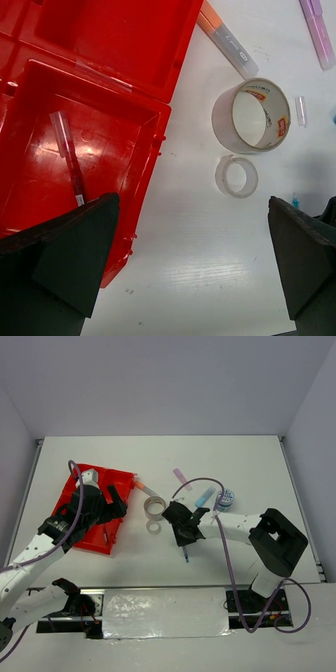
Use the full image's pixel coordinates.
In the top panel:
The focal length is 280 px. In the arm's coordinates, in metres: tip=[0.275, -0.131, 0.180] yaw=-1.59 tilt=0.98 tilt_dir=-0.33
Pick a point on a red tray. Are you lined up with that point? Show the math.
Red tray: at (105, 36)
Where the gripper would land if lowered straight down: (135, 189)
Offset right in the image ≈ -0.033 m
Offset up in the image ≈ 0.160 m
Image right, in the arm's axes = (cos(yaw), sin(yaw)) = (cos(-1.59), sin(-1.59)) = (-0.019, -1.000)
Image up, in the arm's axes = (-sin(yaw), cos(yaw)) = (1.000, -0.019)
Move = offset right × image right + offset up × image up = -0.033 × (-0.019, -1.000) + 0.160 × (1.000, -0.019) = (0.161, 0.030) m
Goal = tip + move = (0.275, -0.131) + (0.161, 0.030) = (0.436, -0.101) m
Distance to move = √(0.161² + 0.030²) = 0.164 m
Lined up (within 0.02 m)? 0.164 ≥ 0.02, so no
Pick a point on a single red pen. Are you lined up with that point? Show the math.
Single red pen: at (71, 163)
Where the gripper would land if lowered straight down: (135, 189)
Offset right in the image ≈ -0.064 m
Offset up in the image ≈ 0.027 m
Image right, in the arm's axes = (cos(yaw), sin(yaw)) = (cos(-1.59), sin(-1.59)) = (-0.019, -1.000)
Image up, in the arm's axes = (-sin(yaw), cos(yaw)) = (1.000, -0.019)
Move = offset right × image right + offset up × image up = -0.064 × (-0.019, -1.000) + 0.027 × (1.000, -0.019) = (0.028, 0.063) m
Goal = tip + move = (0.275, -0.131) + (0.028, 0.063) = (0.303, -0.068) m
Distance to move = √(0.028² + 0.063²) = 0.069 m
Lined up (within 0.02 m)? 0.069 ≥ 0.02, so no
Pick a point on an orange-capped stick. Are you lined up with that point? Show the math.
Orange-capped stick: at (227, 43)
Where the gripper would land if lowered straight down: (135, 189)
Offset right in the image ≈ 0.104 m
Offset up in the image ≈ 0.174 m
Image right, in the arm's axes = (cos(yaw), sin(yaw)) = (cos(-1.59), sin(-1.59)) = (-0.019, -1.000)
Image up, in the arm's axes = (-sin(yaw), cos(yaw)) = (1.000, -0.019)
Move = offset right × image right + offset up × image up = 0.104 × (-0.019, -1.000) + 0.174 × (1.000, -0.019) = (0.172, -0.107) m
Goal = tip + move = (0.275, -0.131) + (0.172, -0.107) = (0.447, -0.238) m
Distance to move = √(0.172² + (-0.107)²) = 0.203 m
Lined up (within 0.02 m)? 0.203 ≥ 0.02, so no
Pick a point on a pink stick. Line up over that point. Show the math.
Pink stick: at (316, 31)
Where the gripper would land if lowered straight down: (135, 189)
Offset right in the image ≈ 0.247 m
Offset up in the image ≈ 0.221 m
Image right, in the arm's axes = (cos(yaw), sin(yaw)) = (cos(-1.59), sin(-1.59)) = (-0.019, -1.000)
Image up, in the arm's axes = (-sin(yaw), cos(yaw)) = (1.000, -0.019)
Move = offset right × image right + offset up × image up = 0.247 × (-0.019, -1.000) + 0.221 × (1.000, -0.019) = (0.216, -0.251) m
Goal = tip + move = (0.275, -0.131) + (0.216, -0.251) = (0.491, -0.382) m
Distance to move = √(0.216² + (-0.251)²) = 0.331 m
Lined up to begin with (within 0.02 m)? 0.331 ≥ 0.02, so no
